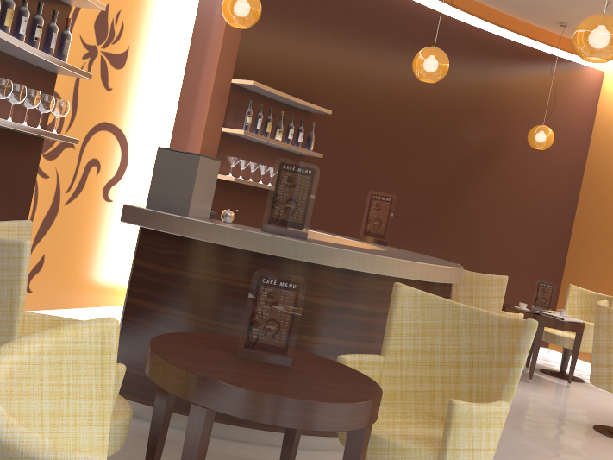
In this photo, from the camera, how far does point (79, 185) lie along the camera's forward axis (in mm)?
6362

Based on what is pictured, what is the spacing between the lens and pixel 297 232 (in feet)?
13.8

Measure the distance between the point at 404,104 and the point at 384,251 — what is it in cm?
420

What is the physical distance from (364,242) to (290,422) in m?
3.48

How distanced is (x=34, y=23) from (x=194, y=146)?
364 cm

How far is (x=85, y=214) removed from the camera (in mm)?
6505

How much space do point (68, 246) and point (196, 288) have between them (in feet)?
9.25

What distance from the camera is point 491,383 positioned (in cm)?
333

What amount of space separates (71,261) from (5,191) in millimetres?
2010

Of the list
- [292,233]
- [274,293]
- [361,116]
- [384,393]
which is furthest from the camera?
[361,116]

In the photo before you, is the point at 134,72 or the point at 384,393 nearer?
the point at 384,393

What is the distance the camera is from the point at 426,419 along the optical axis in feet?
11.3

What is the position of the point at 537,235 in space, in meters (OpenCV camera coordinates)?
(2.96, 0.06, 10.07)

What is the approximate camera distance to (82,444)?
125 centimetres

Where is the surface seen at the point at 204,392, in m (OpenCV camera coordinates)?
(-0.33, 0.52, 2.44)

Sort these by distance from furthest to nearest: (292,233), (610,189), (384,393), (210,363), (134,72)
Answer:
(610,189) → (134,72) → (292,233) → (384,393) → (210,363)

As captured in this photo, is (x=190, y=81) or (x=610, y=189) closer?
(x=190, y=81)

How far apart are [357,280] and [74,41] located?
330cm

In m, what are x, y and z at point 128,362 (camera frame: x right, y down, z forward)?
(-0.95, 0.71, 4.05)

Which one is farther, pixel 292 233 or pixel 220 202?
pixel 220 202

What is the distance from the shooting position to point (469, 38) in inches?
362

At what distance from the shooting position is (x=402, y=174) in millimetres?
8894

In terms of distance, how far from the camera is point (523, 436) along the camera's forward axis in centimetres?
558
